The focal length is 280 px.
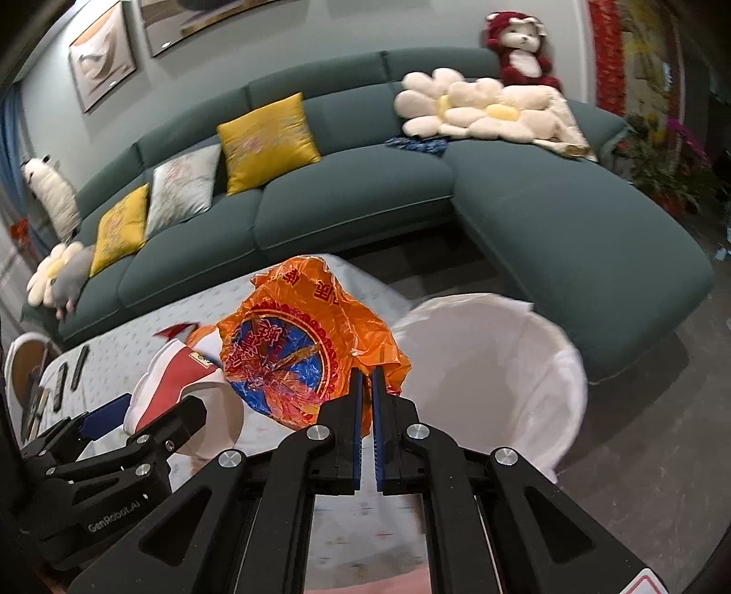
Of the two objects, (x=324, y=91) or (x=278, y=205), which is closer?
(x=278, y=205)

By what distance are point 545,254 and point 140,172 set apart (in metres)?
1.91

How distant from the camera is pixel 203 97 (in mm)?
1024

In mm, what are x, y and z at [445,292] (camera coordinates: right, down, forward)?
(287, -56, 1017)

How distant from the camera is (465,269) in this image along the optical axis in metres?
1.08

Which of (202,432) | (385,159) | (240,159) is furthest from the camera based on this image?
(240,159)

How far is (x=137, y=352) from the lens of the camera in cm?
46.6

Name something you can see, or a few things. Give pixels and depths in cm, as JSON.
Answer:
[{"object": "orange plastic bag", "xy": [302, 347], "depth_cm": 15.1}, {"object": "white-lined trash bin", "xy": [494, 366], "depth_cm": 42.6}]

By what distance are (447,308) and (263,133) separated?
3.725 ft

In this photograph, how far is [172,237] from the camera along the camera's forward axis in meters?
0.94

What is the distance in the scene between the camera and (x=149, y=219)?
3.340 ft

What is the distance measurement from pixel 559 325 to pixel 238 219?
1.01 meters

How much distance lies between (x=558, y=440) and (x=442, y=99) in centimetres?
144.1

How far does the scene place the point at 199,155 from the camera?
1.03 meters

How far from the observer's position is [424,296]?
102.1cm

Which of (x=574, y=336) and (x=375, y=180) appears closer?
(x=574, y=336)

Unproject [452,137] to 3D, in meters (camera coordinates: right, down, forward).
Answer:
(0.372, -0.744, 1.045)

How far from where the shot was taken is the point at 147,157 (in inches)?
42.04
